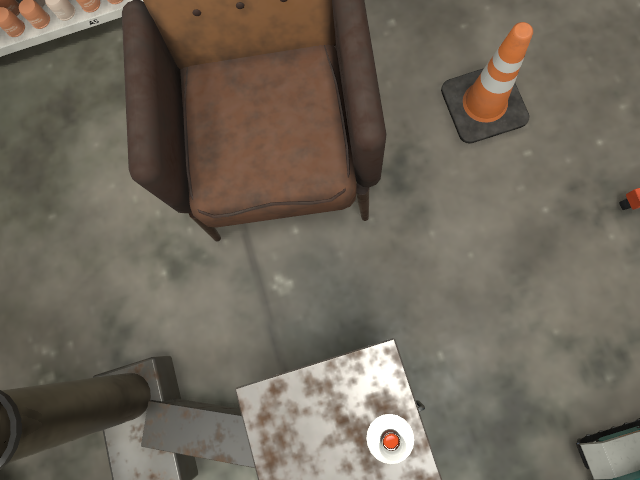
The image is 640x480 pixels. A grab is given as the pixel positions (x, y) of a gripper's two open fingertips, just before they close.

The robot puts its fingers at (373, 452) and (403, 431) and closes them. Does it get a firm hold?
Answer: Yes

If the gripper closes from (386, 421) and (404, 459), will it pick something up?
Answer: Yes

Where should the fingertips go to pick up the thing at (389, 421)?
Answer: [[381, 412], [387, 435]]

